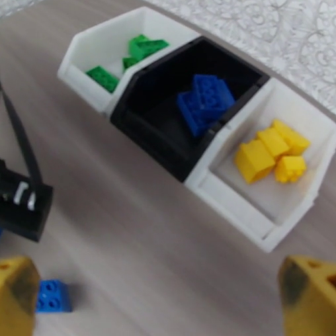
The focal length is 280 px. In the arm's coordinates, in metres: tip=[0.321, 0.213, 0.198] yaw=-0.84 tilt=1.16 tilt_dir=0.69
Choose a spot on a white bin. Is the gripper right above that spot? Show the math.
White bin: pixel (78, 59)
Where the gripper would land: (148, 308)
Error right in the image ≈ -0.114 m
Error up in the image ≈ 0.317 m
Image right, in the arm's axes = (cos(yaw), sin(yaw)) = (cos(-0.84), sin(-0.84)) = (0.667, -0.745)
Image up, in the arm's axes = (-sin(yaw), cos(yaw)) = (0.745, 0.667)
Move = error right × image right + error up × image up = -0.114 × (0.667, -0.745) + 0.317 × (0.745, 0.667) = (0.160, 0.296) m
New position = tip + move = (0.321, 0.213) + (0.160, 0.296) = (0.481, 0.509) m
Distance to move = √(0.160² + 0.296²) = 0.336 m
Lined up (within 0.02 m)? 0.336 ≥ 0.02, so no
